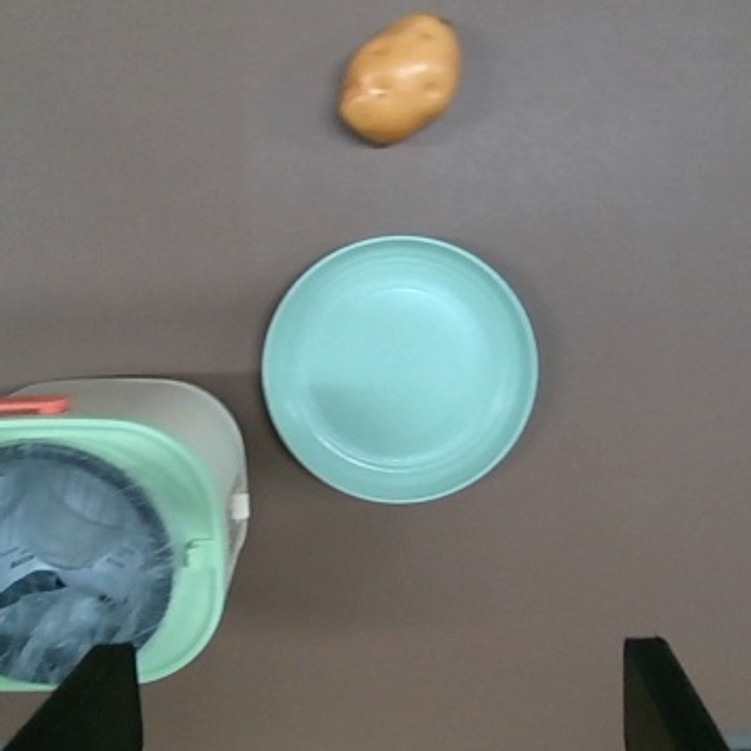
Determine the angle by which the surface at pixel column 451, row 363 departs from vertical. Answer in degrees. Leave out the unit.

88

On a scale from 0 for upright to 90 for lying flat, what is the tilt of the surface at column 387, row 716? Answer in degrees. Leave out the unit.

90

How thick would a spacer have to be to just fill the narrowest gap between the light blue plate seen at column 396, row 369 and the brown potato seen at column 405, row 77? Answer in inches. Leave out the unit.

2.6

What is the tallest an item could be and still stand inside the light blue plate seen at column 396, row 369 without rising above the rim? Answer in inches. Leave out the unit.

0.7

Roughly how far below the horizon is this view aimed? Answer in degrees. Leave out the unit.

78

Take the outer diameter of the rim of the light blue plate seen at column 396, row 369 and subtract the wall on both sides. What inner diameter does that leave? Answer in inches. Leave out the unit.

7.3

